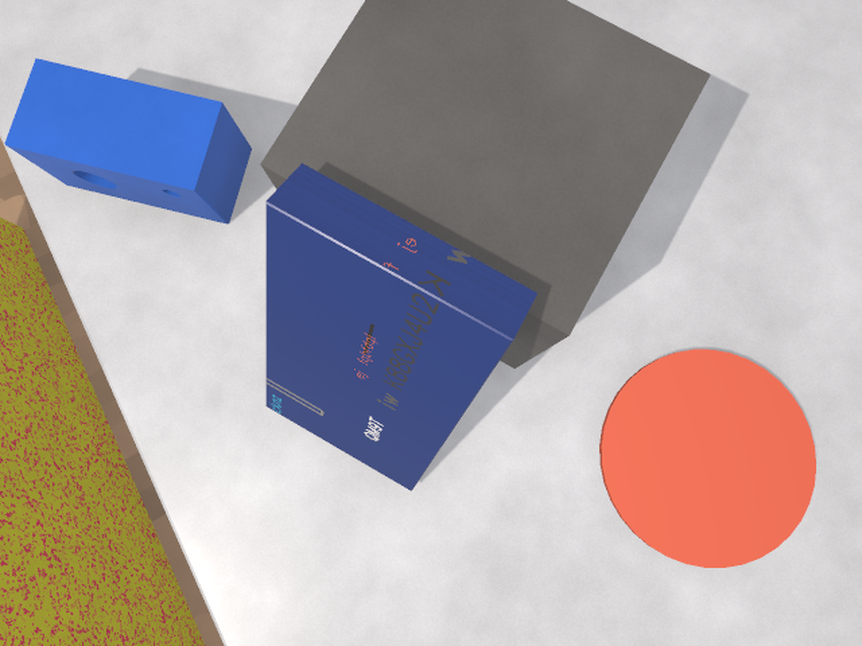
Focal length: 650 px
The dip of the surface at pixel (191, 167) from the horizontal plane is 0°.
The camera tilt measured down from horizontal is 81°.
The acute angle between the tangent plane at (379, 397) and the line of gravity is 25°.
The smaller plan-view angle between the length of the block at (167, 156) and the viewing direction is 78°.
